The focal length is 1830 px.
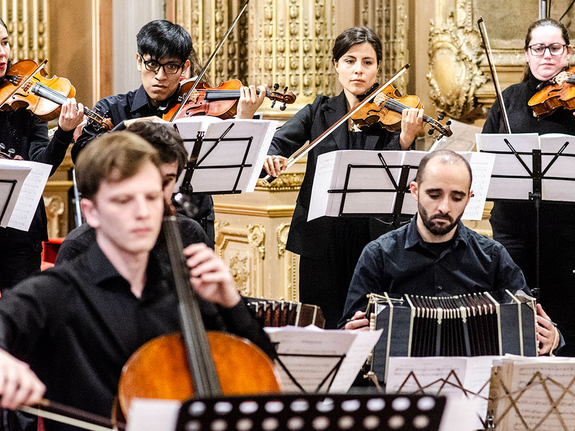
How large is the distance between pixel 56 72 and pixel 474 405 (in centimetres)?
894

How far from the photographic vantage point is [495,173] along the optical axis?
7491 mm

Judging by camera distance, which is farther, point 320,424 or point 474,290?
point 474,290

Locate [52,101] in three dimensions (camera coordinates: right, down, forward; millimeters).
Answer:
(-925, -449, 7202)

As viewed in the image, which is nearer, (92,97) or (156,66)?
(156,66)

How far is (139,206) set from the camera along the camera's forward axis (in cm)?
343

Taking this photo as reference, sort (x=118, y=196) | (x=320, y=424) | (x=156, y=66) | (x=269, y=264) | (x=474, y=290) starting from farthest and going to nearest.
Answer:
(x=269, y=264)
(x=156, y=66)
(x=474, y=290)
(x=118, y=196)
(x=320, y=424)

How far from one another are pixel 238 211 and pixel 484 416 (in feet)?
19.7

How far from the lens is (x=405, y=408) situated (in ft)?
9.70

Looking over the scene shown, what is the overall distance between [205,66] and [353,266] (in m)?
1.04

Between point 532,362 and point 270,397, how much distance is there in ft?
5.89

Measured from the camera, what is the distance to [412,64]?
11554mm

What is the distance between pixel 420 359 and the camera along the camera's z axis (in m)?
4.44

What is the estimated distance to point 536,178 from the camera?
7.41m

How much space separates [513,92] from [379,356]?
3502 millimetres

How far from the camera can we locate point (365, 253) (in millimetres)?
5787

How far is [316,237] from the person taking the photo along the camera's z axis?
7339 millimetres

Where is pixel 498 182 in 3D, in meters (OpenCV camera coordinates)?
(0.87, -0.13, 7.54)

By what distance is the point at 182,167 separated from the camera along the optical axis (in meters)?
5.27

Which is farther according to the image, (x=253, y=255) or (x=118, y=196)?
(x=253, y=255)

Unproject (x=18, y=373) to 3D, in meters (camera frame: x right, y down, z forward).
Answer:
(-0.43, 0.25, 2.95)

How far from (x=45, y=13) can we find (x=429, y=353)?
6.83 m

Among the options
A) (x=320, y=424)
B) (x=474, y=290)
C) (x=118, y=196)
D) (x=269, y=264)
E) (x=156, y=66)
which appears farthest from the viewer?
(x=269, y=264)
